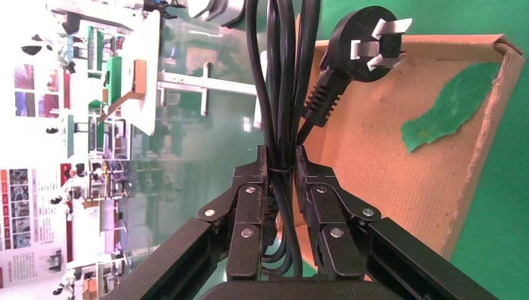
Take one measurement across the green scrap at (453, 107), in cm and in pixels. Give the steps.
Real size ≈ 3.4 cm
Endpoints: (439, 92), (466, 121)
Size in pixels = sqrt((466 - 439)^2 + (121 - 92)^2) = 40 px
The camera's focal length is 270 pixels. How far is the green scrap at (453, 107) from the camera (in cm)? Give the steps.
Depth = focal length * real size / size in pixels = 270 * 3.4 / 40 = 22.9 cm
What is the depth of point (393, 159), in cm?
28.8
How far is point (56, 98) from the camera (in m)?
3.434
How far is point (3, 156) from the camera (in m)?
3.303
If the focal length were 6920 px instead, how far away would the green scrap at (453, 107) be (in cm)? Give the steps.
Depth = focal length * real size / size in pixels = 6920 * 3.4 / 40 = 588.2 cm
